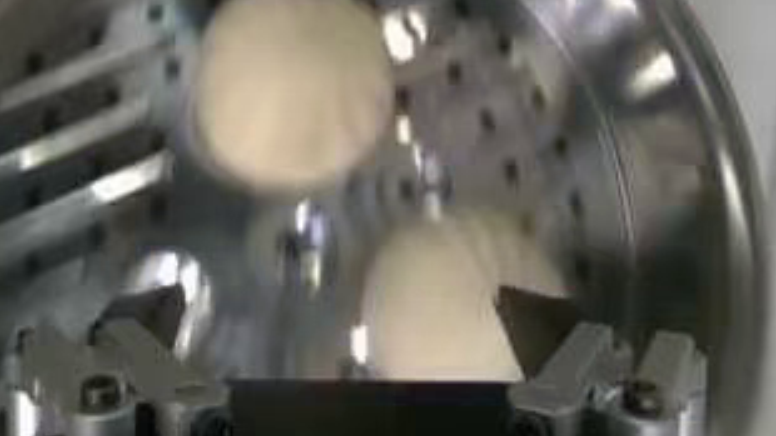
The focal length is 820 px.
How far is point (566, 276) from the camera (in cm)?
30.6
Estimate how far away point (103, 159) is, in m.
0.31
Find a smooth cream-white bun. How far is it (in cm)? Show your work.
Position in the image: (291, 73)
Edges: (196, 82), (391, 82)
Size in pixels = 391 - 196 = 195 px
Physical size ≈ 7.0 cm
Distance = focal length × physical size / size in pixels = 820 × 7.0 / 195 = 29.4 cm
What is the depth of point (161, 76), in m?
0.32
